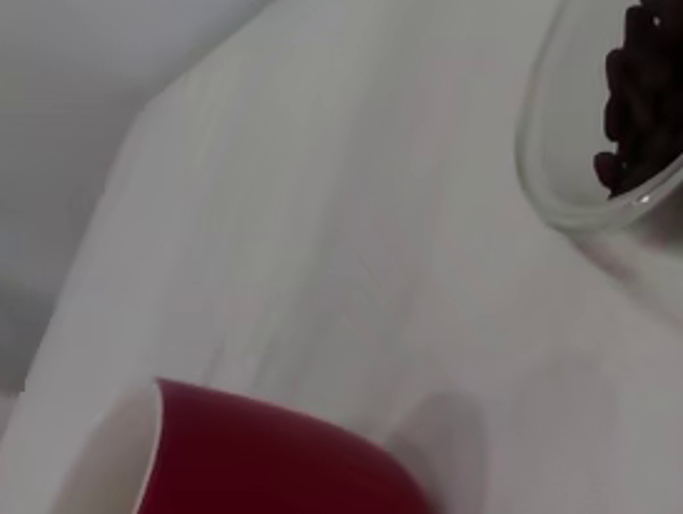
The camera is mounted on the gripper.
Q: Work out how far the surface at (205, 505) is from the surface at (410, 116).
A: About 0.23m, straight-line.
Q: Work out how far the surface at (594, 6) is from the surface at (482, 487).
A: About 0.15m, straight-line.
Q: Work out how far the surface at (557, 180) is from the surface at (198, 140).
A: About 0.57m, straight-line.
Q: How much distance separates the camera from the surface at (205, 505)?
A: The depth is 0.37m.
